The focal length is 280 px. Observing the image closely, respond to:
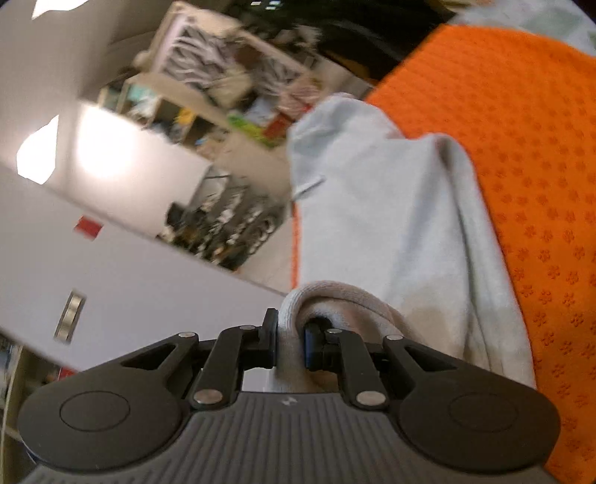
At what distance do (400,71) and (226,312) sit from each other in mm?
1563

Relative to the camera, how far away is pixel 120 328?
120.0 centimetres

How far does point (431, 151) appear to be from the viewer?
0.252 meters

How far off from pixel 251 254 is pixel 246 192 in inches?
32.51

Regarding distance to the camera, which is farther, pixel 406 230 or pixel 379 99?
pixel 379 99

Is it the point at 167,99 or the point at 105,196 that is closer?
the point at 167,99

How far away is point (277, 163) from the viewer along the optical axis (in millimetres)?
2634

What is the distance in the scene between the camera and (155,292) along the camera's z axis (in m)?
1.431

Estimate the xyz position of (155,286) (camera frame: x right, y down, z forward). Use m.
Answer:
(-0.790, 0.197, 1.445)

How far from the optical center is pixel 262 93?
234.2 cm

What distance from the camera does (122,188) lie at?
2841 millimetres

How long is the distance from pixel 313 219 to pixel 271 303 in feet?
4.933

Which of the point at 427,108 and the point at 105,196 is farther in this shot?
the point at 105,196

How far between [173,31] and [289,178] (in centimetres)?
197.1

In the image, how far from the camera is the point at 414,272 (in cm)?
23.8

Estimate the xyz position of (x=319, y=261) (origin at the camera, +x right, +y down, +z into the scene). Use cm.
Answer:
(3.7, 1.4, 39.5)

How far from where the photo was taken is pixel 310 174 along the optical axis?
0.532 m
